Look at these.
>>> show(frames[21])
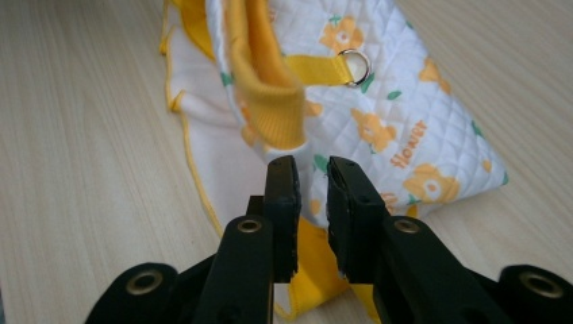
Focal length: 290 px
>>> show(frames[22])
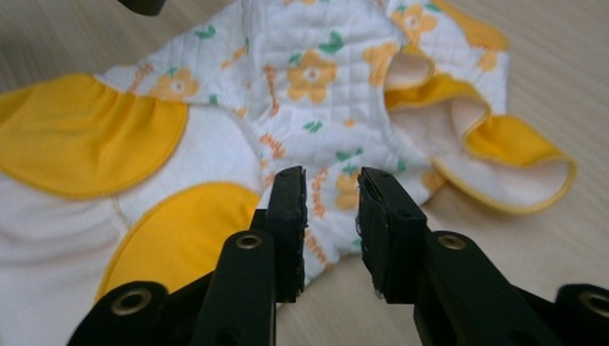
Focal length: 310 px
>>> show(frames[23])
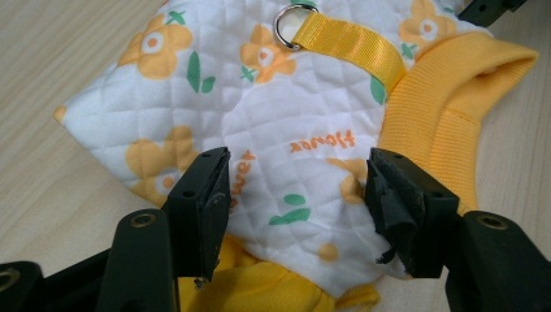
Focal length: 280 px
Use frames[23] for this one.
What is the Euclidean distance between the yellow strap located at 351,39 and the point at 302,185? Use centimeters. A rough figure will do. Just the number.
6

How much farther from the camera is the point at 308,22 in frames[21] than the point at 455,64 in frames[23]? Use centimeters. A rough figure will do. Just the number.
8

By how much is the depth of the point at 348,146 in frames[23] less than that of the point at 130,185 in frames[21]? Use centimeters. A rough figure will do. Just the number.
8

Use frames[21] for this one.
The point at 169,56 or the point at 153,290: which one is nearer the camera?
point at 153,290

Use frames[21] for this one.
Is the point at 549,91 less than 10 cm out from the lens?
no

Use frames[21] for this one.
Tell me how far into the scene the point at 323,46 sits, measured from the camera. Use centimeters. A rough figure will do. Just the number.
19

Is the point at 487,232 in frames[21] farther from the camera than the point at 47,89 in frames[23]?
yes

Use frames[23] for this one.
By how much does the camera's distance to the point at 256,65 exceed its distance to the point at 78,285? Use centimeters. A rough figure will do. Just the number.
6

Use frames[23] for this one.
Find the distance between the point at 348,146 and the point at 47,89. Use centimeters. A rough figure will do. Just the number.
15

